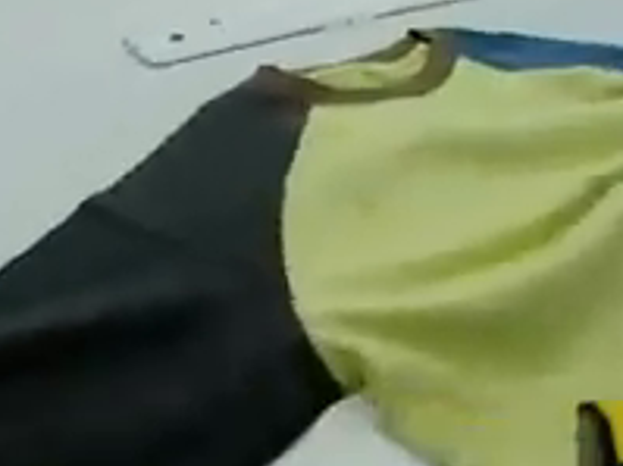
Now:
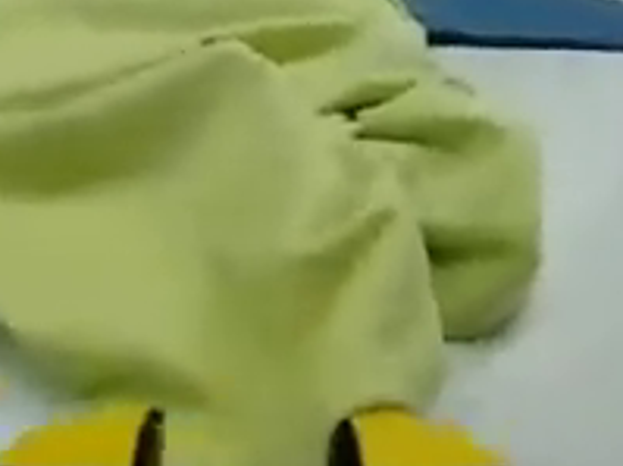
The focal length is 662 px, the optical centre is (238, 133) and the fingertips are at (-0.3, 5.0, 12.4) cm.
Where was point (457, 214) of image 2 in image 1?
out of view
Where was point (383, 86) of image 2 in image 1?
out of view
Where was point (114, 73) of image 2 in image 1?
[544, 224]
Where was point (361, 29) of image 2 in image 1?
out of view
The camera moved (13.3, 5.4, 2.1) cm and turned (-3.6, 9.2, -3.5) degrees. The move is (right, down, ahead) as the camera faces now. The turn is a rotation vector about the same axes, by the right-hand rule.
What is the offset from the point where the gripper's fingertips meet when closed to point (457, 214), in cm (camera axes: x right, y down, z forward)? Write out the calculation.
Same point in image 1: out of view, so can't triangulate
Depth by eye: about 19.2 cm
Right of the camera: about 6.6 cm
Down from the camera: about 2.4 cm
Offset = (right, down, depth) - fingertips = (6.6, 2.4, 19.2) - (-0.3, 5.0, 12.4) = (6.9, -2.6, 6.8) cm
Between the fingers? no
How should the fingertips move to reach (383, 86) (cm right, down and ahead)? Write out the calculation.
Same point in image 1: out of view, so can't triangulate
Depth by eye: about 23.9 cm
Right of the camera = (x - centre x) * depth / focal length = (383 - 238) * 23.9 / 662 = 5.2 cm
Down from the camera = (y - centre y) * depth / focal length = (86 - 133) * 23.9 / 662 = -1.7 cm
Offset = (right, down, depth) - fingertips = (5.2, -1.7, 23.9) - (-0.3, 5.0, 12.4) = (5.5, -6.7, 11.5) cm
Between the fingers? no
